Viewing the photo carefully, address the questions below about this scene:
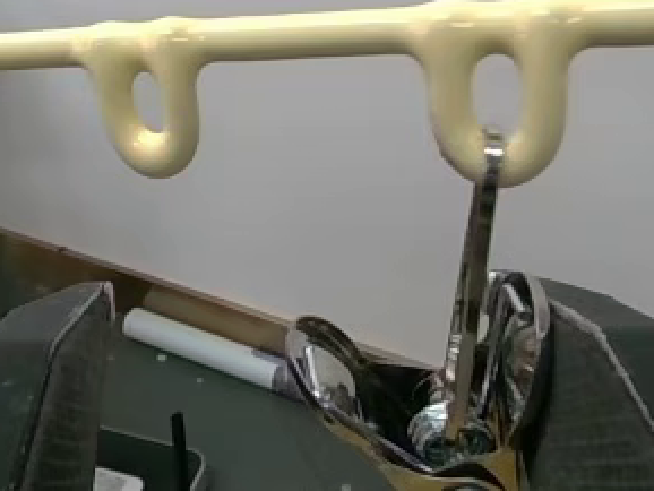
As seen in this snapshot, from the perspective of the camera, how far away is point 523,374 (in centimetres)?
9.5

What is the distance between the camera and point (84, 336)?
8.9 centimetres

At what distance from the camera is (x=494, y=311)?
10.9 centimetres

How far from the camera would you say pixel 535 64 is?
3.87 inches

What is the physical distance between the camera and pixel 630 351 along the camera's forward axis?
8.2 centimetres

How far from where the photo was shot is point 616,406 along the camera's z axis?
78 millimetres

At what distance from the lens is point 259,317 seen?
49.53 inches
